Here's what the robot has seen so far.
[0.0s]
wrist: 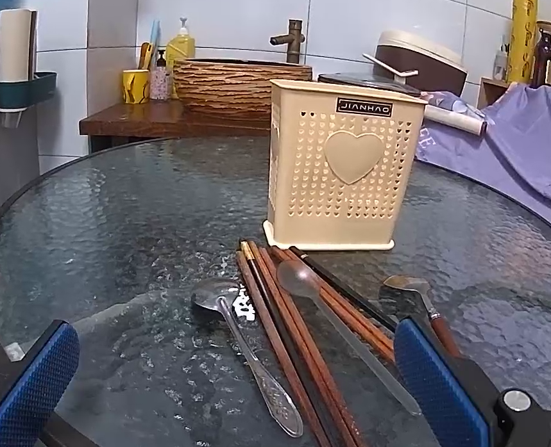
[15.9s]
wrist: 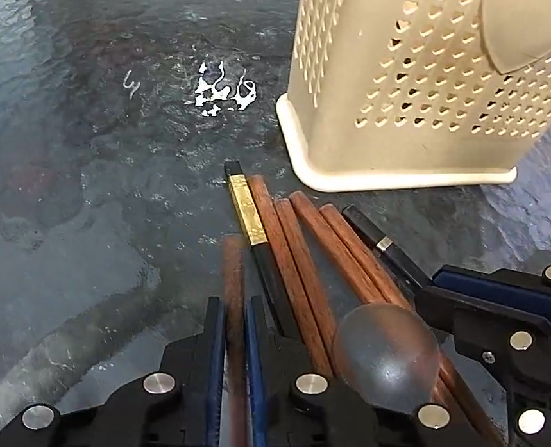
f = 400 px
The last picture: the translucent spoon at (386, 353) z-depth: 12.0 cm
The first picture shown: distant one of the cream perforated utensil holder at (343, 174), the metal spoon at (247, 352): The cream perforated utensil holder
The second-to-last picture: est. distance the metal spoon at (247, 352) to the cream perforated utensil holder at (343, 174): 18.4 cm
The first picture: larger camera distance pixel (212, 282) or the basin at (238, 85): The basin at (238, 85)
